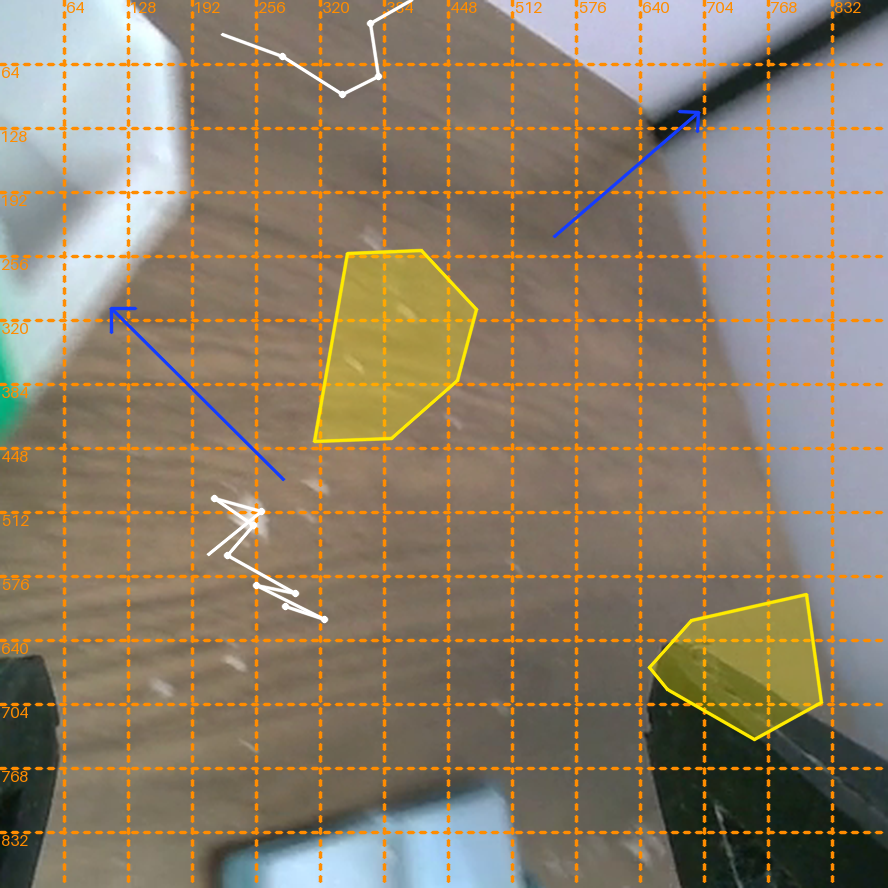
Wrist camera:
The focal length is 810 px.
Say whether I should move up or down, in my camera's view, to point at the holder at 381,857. down
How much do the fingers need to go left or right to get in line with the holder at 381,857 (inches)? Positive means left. -0.5
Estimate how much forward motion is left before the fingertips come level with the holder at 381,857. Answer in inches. 5.4
